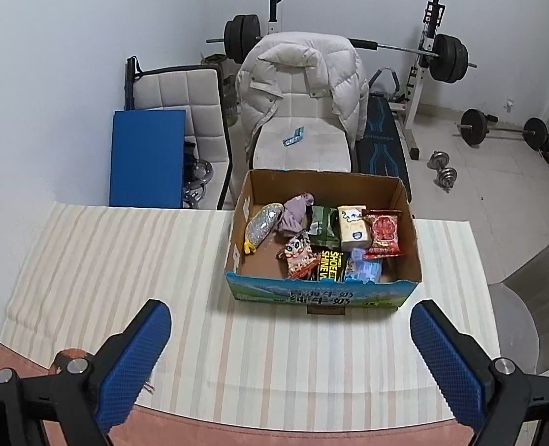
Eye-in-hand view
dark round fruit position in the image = Not in this picture
striped cream cloth in frame = Yes
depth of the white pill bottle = Not visible
purple cloth in frame = Yes
